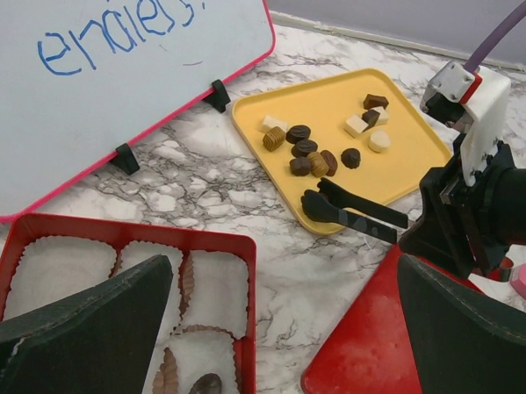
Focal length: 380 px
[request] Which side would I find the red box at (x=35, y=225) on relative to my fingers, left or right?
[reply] Left.
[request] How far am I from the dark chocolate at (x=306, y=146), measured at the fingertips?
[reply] Roughly 0.369 m.
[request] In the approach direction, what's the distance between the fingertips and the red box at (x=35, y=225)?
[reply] Roughly 0.120 m.
